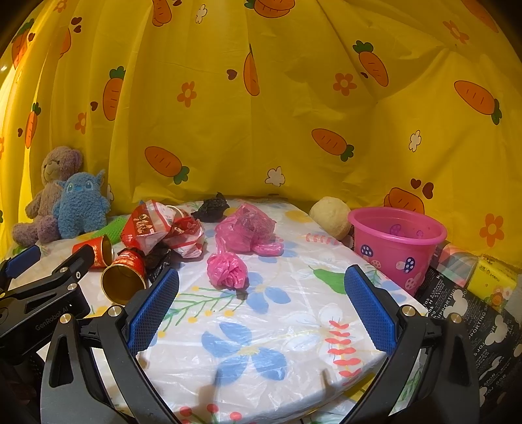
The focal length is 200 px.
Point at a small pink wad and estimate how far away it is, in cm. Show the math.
Position in the image: (226, 271)
Edge pixels: (207, 259), (246, 265)
Apparent size = √((246 - 207)² + (265 - 259)²) = 39 px
Real size ≈ 6.2 cm
Distance = focal length · real size / apparent size = 200 · 6.2 / 39 = 31.8 cm
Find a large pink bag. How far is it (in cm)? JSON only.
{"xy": [248, 229], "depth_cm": 37.8}
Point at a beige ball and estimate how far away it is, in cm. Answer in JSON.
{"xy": [330, 217], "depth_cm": 57.4}
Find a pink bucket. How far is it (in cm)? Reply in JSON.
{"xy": [397, 243], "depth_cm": 29.1}
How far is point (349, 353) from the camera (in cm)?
17.9
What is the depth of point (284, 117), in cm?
59.5
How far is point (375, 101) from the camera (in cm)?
56.2
